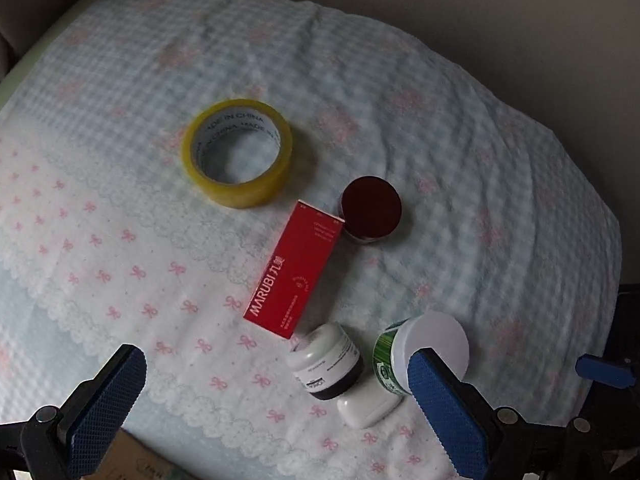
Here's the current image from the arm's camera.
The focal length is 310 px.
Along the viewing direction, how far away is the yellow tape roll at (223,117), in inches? 10.4 inches.
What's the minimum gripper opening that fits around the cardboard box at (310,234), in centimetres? 4.0 centimetres.
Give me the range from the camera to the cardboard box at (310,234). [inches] 9.5 inches.
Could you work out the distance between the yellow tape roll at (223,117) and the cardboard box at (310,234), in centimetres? 13.6 centimetres.
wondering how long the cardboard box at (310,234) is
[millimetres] 101 millimetres.
